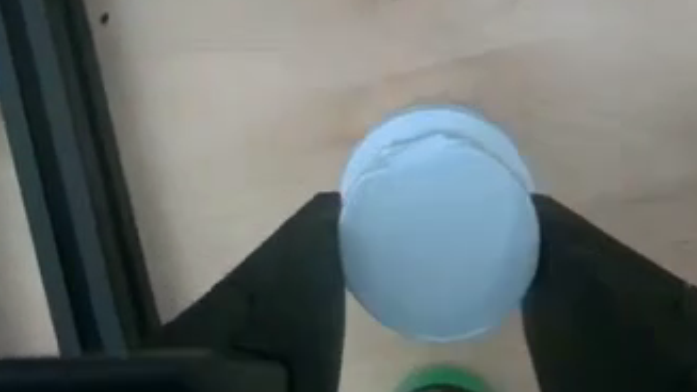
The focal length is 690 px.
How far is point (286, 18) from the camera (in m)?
0.195
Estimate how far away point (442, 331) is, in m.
0.088
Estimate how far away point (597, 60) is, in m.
0.185
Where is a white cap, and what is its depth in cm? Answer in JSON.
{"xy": [435, 184], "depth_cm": 8.9}
